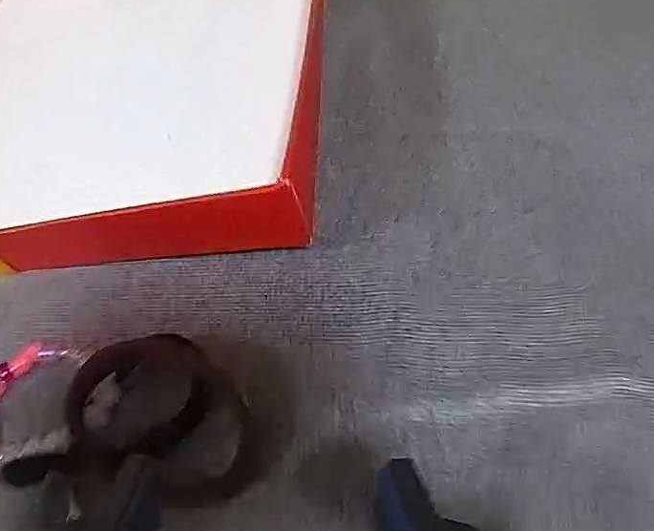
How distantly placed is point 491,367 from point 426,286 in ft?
0.109

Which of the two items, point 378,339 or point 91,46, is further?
point 91,46

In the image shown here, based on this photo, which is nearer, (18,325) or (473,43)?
(18,325)

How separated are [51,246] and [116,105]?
91 mm

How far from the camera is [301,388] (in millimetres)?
165

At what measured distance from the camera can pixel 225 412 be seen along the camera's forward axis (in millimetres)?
162

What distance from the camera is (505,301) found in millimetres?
176

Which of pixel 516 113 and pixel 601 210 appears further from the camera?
pixel 516 113

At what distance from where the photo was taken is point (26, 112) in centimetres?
26.3

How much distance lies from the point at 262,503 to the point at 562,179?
0.507ft

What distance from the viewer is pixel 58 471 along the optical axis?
0.496 ft

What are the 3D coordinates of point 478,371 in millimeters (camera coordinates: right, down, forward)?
(44, 30, 162)

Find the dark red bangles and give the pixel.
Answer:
(216, 475)

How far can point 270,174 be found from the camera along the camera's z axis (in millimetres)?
209

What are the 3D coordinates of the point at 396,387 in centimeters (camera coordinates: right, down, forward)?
(2.0, 3.4, 16.2)

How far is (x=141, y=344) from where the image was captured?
16.8cm

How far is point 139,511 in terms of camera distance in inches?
3.83

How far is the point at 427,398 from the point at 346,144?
4.23 inches

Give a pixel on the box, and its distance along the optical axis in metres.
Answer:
(111, 245), 0.187 metres
